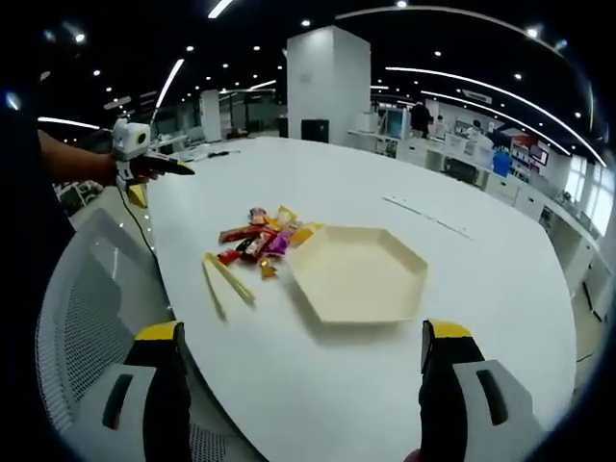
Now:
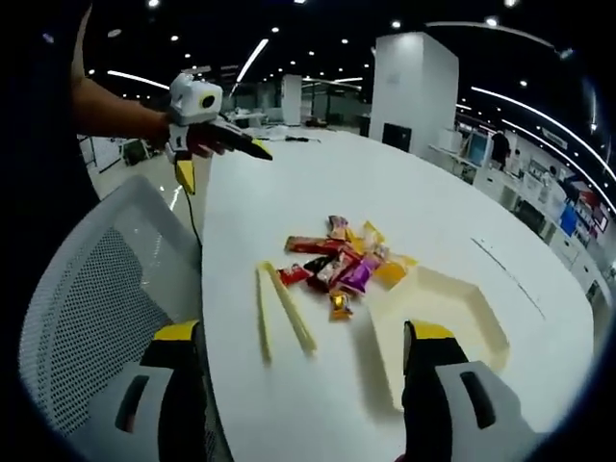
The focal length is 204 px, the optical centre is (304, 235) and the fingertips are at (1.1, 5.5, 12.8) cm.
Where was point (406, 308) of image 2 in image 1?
[321, 259]
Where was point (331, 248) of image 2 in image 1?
[254, 231]
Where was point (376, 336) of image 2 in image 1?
[297, 281]
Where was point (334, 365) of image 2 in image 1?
[272, 309]
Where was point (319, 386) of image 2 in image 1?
[264, 326]
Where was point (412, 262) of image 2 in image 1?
[320, 225]
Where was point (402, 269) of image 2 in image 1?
[311, 231]
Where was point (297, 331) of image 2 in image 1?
[240, 293]
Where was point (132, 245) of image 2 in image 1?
[106, 268]
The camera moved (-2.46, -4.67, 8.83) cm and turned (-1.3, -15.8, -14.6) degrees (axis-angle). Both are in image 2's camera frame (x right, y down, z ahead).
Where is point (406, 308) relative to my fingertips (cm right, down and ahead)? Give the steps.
Same point in image 1: (321, 259)
Lens distortion: too large to triangulate
Depth by eye ≈ 23.1 cm
Right of the camera ≈ 13.4 cm
Down from the camera ≈ 9.6 cm
From the fingertips = (right, down, depth) − fingertips = (13.4, 9.6, 23.1) − (1.1, 5.5, 12.8) = (12.3, 4.1, 10.3) cm
Between the fingers? no
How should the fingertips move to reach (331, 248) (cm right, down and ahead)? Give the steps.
Same point in image 1: (254, 231)
Lens distortion: small
Without the rotation = (254, 231) rotated by (1.3, 15.8, 14.6) degrees = (314, 221)
Disparity in y = 221 − 248 = -27 px
Pixels from centre = 221 − 235 = -14 px
Depth = (focal length × move down − pixels from centre × move ahead) ÷ disparity = (204 × (-4.67) − (-14) × 8.83) ÷ (-27) = (-952.68 − (-123.62)) ÷ (-27) = -829.06 ÷ (-27) = 30.7 cm
Right of the camera = (x − centre x) × depth ÷ focal length = (331 − 304) × 30.7 ÷ 204 = 4.1 cm
Down from the camera = (y − centre y) × depth ÷ focal length = (248 − 235) × 30.7 ÷ 204 = 2.0 cm
From the fingertips = (right, down, depth) − fingertips = (4.1, 2.0, 30.7) − (1.1, 5.5, 12.8) = (3.0, -3.5, 17.9) cm
Between the fingers? no
